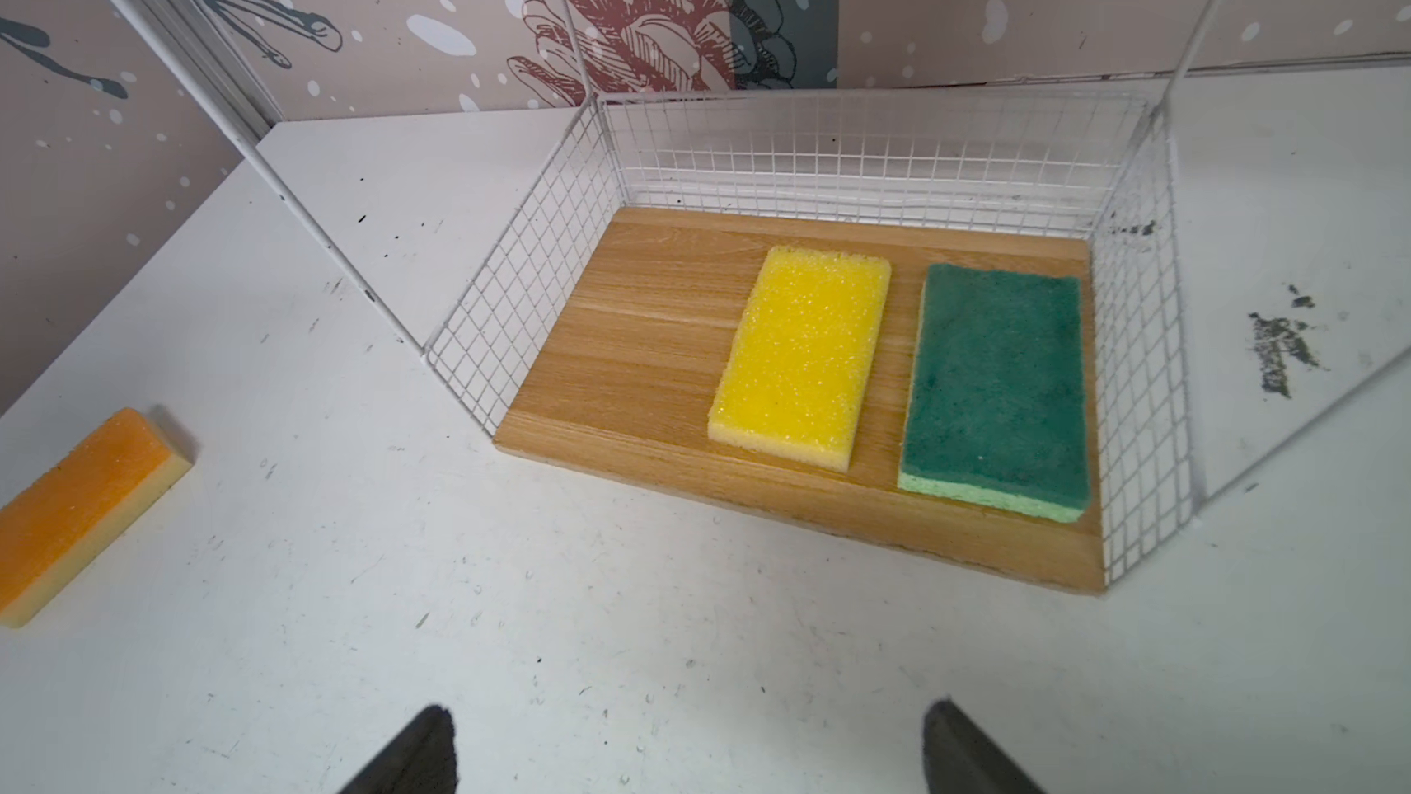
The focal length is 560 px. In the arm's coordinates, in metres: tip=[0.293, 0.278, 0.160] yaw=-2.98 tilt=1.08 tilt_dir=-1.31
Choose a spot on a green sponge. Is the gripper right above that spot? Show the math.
Green sponge: pixel (996, 418)
Spot straight below the gripper: (752, 781)
Offset right in the image ≈ 0.116 m
Offset up in the image ≈ 0.120 m
Image right, in the arm's axes = (cos(yaw), sin(yaw)) = (cos(-2.98), sin(-2.98)) = (-0.987, -0.161)
Image up, in the arm's axes = (-sin(yaw), cos(yaw)) = (0.161, -0.987)
Move = offset right × image right + offset up × image up = 0.116 × (-0.987, -0.161) + 0.120 × (0.161, -0.987) = (-0.095, -0.137) m
Target = tip + move = (0.293, 0.278) + (-0.095, -0.137) = (0.198, 0.141) m
Distance to move = √((-0.095)² + (-0.137)²) = 0.167 m
Lined up (within 0.02 m)? 0.167 ≥ 0.02, so no
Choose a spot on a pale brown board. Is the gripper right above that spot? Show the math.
Pale brown board: pixel (616, 394)
Spot straight below the gripper: (752, 781)
Offset right in the image ≈ -0.061 m
Offset up in the image ≈ 0.170 m
Image right, in the arm's axes = (cos(yaw), sin(yaw)) = (cos(-2.98), sin(-2.98)) = (-0.987, -0.161)
Image up, in the arm's axes = (-sin(yaw), cos(yaw)) = (0.161, -0.987)
Move = offset right × image right + offset up × image up = -0.061 × (-0.987, -0.161) + 0.170 × (0.161, -0.987) = (0.088, -0.158) m
Target = tip + move = (0.293, 0.278) + (0.088, -0.158) = (0.381, 0.120) m
Distance to move = √(0.088² + (-0.158)²) = 0.181 m
Lined up (within 0.02 m)? 0.181 ≥ 0.02, so no
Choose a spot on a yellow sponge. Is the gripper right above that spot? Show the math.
Yellow sponge: pixel (792, 387)
Spot straight below the gripper: (752, 781)
Offset right in the image ≈ 0.032 m
Offset up in the image ≈ 0.148 m
Image right, in the arm's axes = (cos(yaw), sin(yaw)) = (cos(-2.98), sin(-2.98)) = (-0.987, -0.161)
Image up, in the arm's axes = (-sin(yaw), cos(yaw)) = (0.161, -0.987)
Move = offset right × image right + offset up × image up = 0.032 × (-0.987, -0.161) + 0.148 × (0.161, -0.987) = (-0.008, -0.151) m
Target = tip + move = (0.293, 0.278) + (-0.008, -0.151) = (0.285, 0.127) m
Distance to move = √((-0.008)² + (-0.151)²) = 0.151 m
Lined up (within 0.02 m)? 0.151 ≥ 0.02, so no
